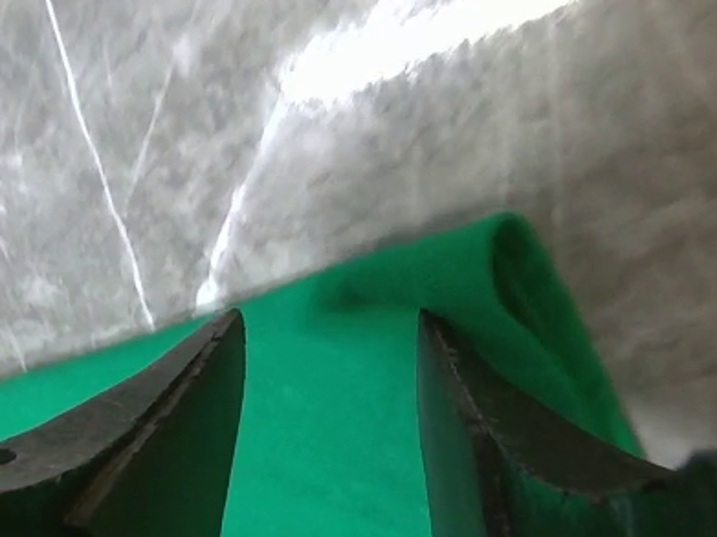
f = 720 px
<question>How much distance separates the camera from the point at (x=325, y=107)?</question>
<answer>~0.144 m</answer>
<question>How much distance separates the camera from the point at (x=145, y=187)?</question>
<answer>~0.183 m</answer>
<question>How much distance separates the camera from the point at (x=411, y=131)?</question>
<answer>~0.136 m</answer>
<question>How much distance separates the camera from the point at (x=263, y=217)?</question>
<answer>~0.165 m</answer>
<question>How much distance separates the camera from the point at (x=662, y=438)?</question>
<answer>~0.135 m</answer>
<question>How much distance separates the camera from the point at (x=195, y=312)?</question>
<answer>~0.194 m</answer>
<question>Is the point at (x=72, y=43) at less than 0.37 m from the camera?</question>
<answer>Yes</answer>
